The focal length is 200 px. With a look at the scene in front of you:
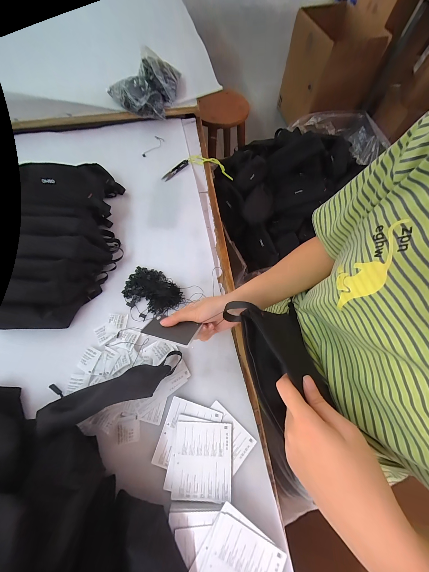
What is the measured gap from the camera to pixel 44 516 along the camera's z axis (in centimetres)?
21.4

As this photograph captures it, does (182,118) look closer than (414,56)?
Yes

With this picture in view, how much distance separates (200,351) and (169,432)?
0.137 m

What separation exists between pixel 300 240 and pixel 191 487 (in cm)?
74.1

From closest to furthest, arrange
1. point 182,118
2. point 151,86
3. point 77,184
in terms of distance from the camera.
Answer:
point 77,184 → point 151,86 → point 182,118

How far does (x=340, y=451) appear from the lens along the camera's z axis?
6.60 inches

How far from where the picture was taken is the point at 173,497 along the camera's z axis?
0.303m

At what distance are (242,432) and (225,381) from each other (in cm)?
8.1

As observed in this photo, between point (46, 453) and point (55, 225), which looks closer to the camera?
point (46, 453)

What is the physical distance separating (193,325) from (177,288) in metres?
0.132

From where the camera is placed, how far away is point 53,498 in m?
0.225

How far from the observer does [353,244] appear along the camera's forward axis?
0.782ft

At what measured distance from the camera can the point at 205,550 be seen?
270mm

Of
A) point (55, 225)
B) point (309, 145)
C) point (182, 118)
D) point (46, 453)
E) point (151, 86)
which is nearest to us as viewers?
point (46, 453)

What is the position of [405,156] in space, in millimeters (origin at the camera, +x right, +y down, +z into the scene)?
(166, -113, 177)

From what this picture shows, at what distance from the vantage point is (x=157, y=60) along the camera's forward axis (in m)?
0.568

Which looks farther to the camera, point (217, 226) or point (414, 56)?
point (414, 56)

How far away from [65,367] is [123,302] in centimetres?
15.7

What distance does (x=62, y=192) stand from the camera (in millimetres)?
435

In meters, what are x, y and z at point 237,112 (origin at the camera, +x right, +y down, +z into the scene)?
(0.104, -0.797, 0.930)

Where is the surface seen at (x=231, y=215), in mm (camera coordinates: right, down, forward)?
(58, -247, 709)

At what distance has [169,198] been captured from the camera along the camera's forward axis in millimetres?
533

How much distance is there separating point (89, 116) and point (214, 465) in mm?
920
